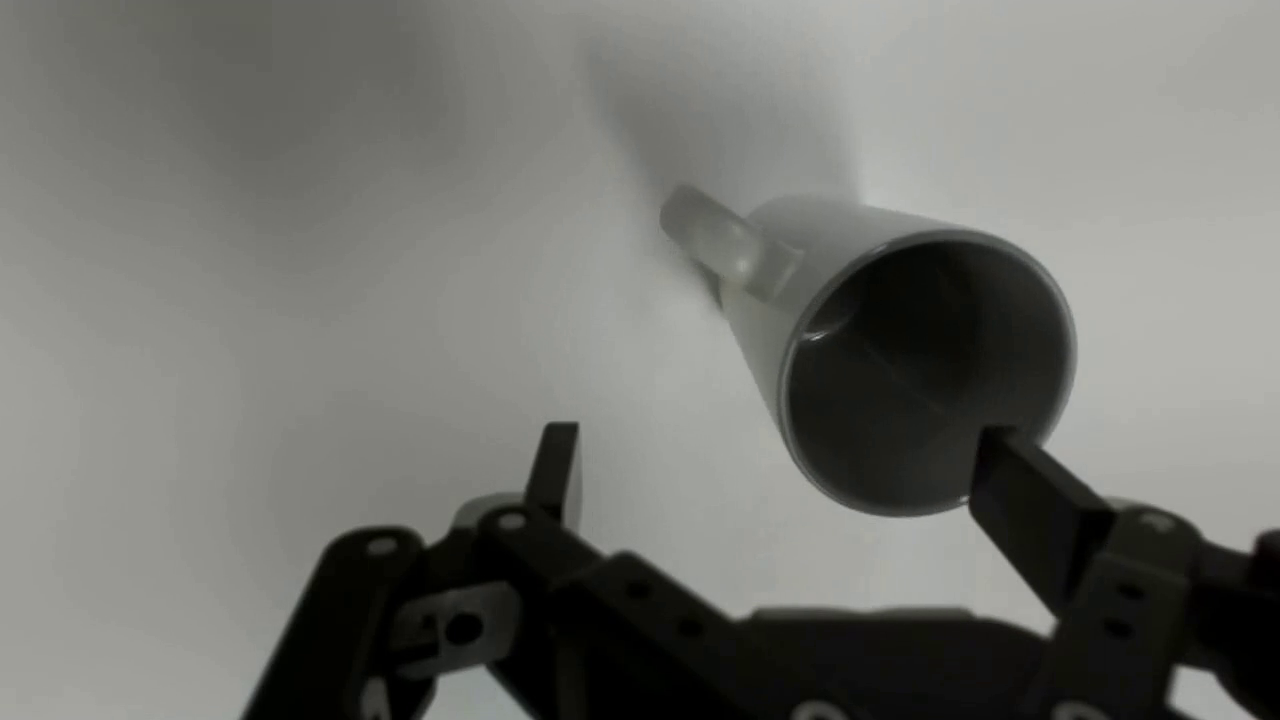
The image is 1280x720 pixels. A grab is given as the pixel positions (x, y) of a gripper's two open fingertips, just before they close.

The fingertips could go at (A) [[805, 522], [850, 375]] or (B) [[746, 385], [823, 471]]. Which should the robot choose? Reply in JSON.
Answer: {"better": "A", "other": "too_narrow"}

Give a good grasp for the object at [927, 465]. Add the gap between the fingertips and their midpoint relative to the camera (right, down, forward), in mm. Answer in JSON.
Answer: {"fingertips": [[947, 178], [1013, 420]], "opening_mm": 86, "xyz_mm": [104, -17, 225]}

